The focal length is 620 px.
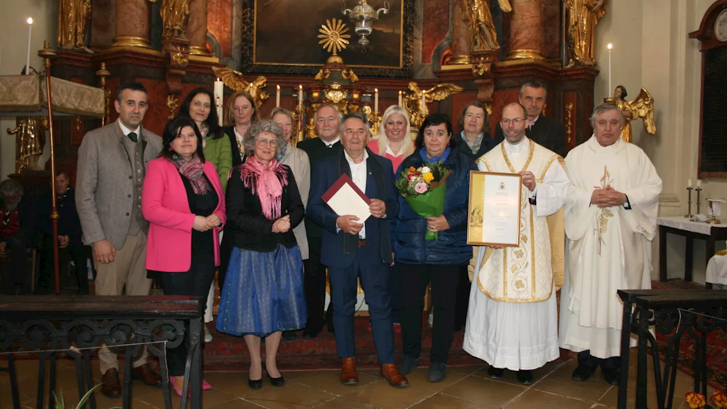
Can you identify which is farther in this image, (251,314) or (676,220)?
(676,220)

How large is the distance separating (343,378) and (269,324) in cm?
69

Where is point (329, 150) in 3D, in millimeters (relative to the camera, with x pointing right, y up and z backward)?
(-266, 426, -4898)

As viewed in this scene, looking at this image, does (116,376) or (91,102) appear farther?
(91,102)

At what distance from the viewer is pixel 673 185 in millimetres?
8156

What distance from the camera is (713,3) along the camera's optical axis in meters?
7.76

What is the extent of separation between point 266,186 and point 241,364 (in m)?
1.47

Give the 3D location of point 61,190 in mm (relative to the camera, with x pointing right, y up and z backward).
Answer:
(-3450, 159, -7109)

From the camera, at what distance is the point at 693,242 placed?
7824mm

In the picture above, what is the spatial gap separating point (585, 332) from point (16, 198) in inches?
243

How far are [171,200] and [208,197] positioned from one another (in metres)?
0.23

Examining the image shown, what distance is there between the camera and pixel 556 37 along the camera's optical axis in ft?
31.6

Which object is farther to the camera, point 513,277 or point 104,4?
point 104,4

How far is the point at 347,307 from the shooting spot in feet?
13.6

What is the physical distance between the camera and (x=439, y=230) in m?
4.16

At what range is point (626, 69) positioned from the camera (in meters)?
9.04

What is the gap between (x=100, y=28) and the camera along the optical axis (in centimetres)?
912

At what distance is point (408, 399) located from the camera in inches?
156

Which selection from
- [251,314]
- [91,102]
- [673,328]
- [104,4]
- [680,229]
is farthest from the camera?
[104,4]

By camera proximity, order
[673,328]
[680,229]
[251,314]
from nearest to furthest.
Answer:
[673,328] → [251,314] → [680,229]

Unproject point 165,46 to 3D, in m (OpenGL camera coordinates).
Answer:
(-2.75, 2.20, -8.66)

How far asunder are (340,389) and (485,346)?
1.04 metres

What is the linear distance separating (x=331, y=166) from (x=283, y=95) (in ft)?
20.1
